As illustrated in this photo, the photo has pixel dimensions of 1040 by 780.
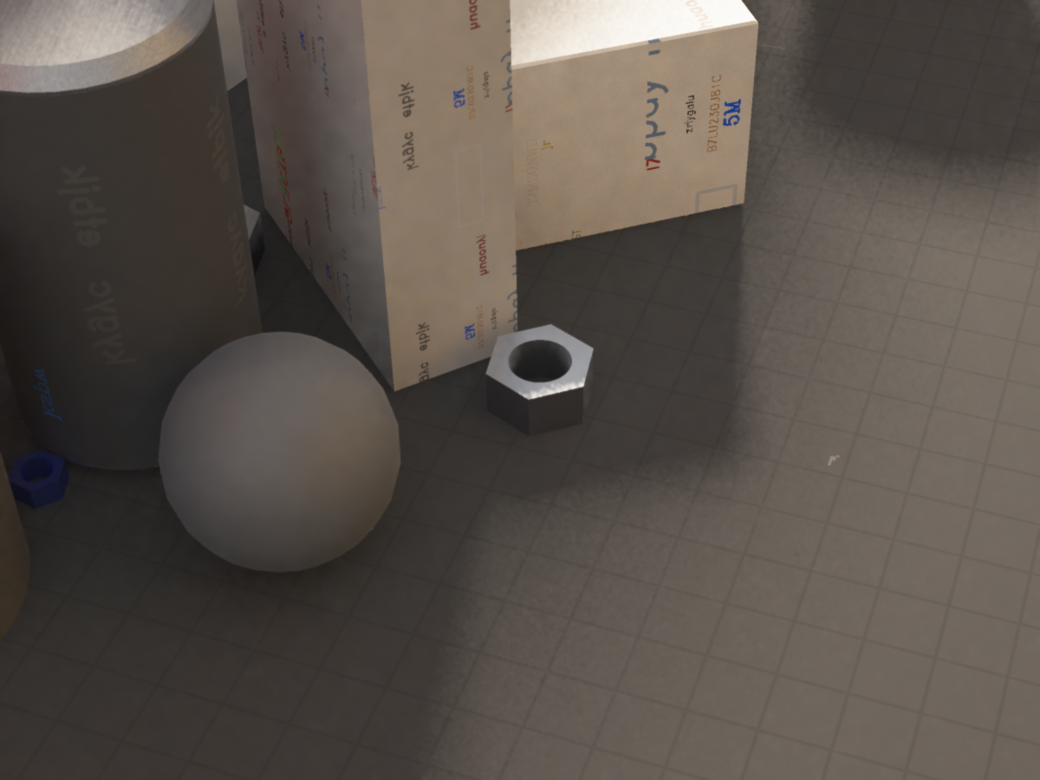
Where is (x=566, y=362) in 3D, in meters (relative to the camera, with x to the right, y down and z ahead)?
(0.012, -0.007, 0.494)

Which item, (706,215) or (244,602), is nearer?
(244,602)

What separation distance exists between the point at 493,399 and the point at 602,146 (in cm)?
8.6

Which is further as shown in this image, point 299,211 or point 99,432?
point 299,211

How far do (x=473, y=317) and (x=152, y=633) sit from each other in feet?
0.394

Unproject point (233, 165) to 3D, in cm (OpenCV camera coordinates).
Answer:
(-6.8, -5.4, 44.7)

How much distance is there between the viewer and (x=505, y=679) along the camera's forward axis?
429 millimetres

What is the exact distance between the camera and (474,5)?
0.433m

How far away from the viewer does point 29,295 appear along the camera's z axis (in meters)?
0.439

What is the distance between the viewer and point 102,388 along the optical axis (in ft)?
1.493

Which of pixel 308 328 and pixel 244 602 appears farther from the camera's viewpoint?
pixel 308 328

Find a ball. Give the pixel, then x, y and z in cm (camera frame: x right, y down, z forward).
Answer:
[279,451], at (-5.3, 1.4, 41.5)

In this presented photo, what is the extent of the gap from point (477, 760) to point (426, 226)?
0.135m

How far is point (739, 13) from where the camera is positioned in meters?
0.516

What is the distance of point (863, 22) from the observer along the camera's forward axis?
0.629 meters

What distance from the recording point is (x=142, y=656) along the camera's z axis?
43.5cm

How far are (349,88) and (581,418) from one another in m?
0.106

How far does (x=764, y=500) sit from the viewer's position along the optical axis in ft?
1.537
